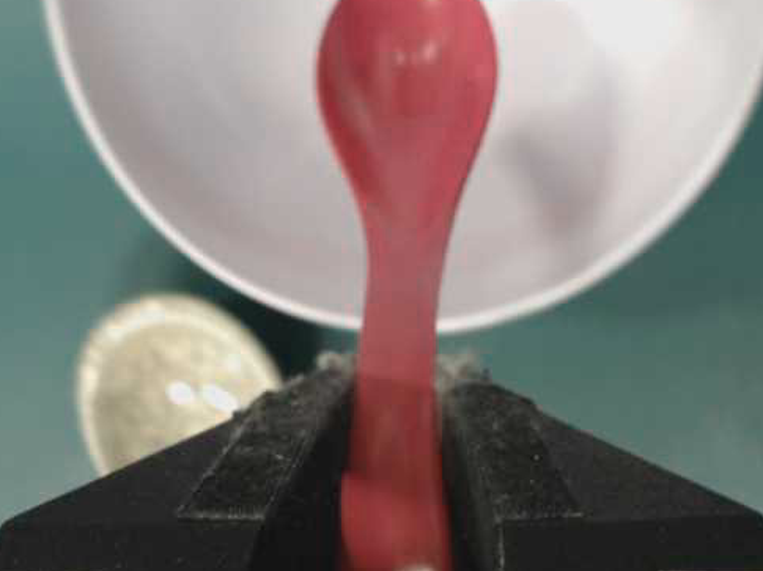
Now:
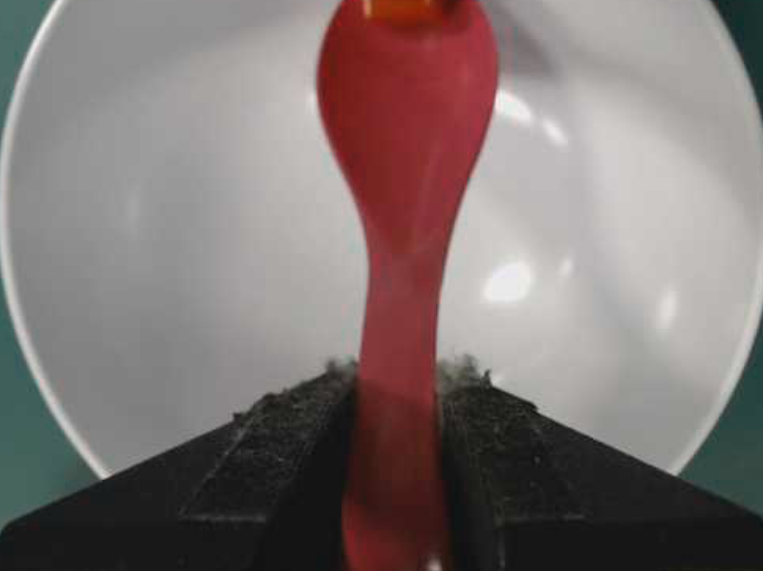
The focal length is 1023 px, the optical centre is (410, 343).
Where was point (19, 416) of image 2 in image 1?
[87, 220]
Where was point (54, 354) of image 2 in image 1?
[106, 125]
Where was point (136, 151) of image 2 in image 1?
out of view
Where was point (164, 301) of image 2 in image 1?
[210, 86]
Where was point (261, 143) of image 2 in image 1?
out of view
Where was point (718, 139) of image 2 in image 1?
out of view
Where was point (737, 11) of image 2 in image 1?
out of view
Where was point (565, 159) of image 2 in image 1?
out of view
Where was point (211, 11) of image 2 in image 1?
out of view
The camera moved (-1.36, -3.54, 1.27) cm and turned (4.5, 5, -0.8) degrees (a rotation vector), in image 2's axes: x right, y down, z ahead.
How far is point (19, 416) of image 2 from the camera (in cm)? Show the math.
Match in image 1: (87, 220)
Lens distortion: small
Without the rotation = (87, 220) rotated by (-4.5, -5, 0.8) degrees = (-10, 293)
Shift in y = 293 - 416 = -123 px
Pixels from centre = 293 - 343 = -50 px
Depth = (focal length * move down - pixels from centre * move ahead) / shift = (1023 * (-3.54) - (-50) * 1.27) / (-123) = (-3621.42 - (-63.5)) / (-123) = -3557.92 / (-123) = 28.9 cm
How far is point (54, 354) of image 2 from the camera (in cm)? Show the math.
Match in image 1: (106, 125)
Lens distortion: small
Without the rotation = (106, 125) rotated by (-4.5, -5, 0.8) degrees = (14, 198)
Shift in y = 198 - 354 = -156 px
Pixels from centre = 198 - 343 = -145 px
Depth = (focal length * move down - pixels from centre * move ahead) / shift = (1023 * (-3.54) - (-145) * 1.27) / (-156) = (-3621.42 - (-184.15)) / (-156) = -3437.27 / (-156) = 22.0 cm
